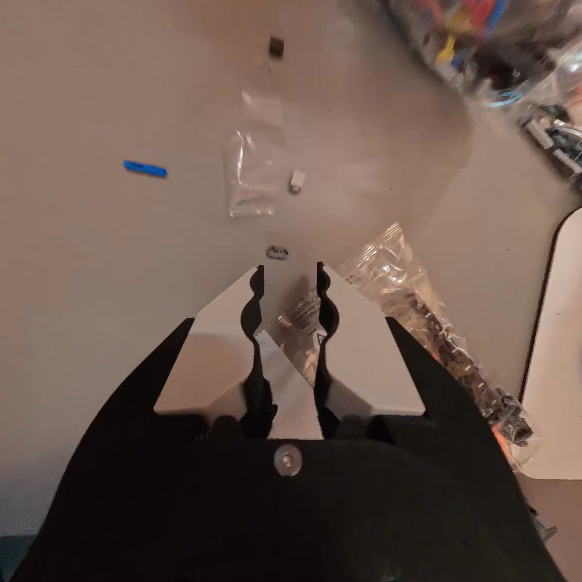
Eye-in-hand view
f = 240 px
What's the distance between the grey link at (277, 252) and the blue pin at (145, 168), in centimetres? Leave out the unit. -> 9.7
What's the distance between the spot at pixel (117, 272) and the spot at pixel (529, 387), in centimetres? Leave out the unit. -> 32.2
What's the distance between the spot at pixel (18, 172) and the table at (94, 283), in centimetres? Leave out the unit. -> 7.9
